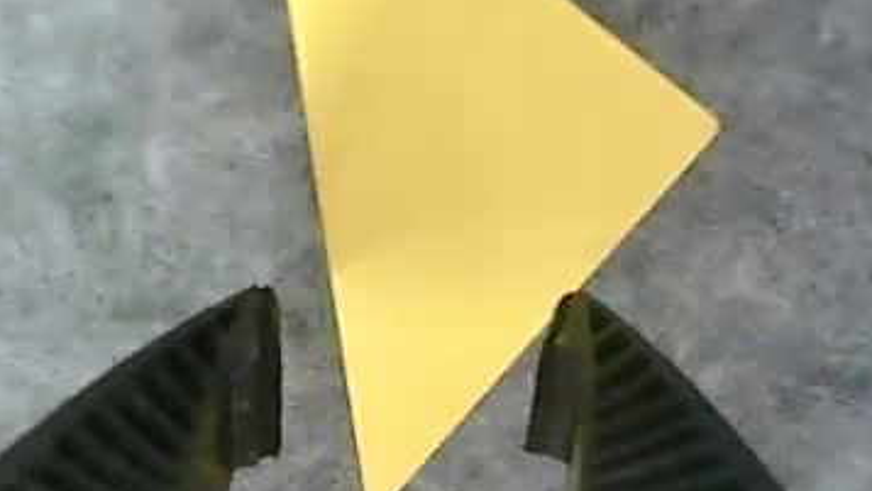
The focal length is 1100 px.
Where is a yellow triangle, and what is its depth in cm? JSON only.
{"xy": [497, 140], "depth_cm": 13.8}
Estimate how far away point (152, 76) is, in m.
0.139
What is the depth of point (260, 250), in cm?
14.6
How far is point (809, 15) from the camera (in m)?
0.138
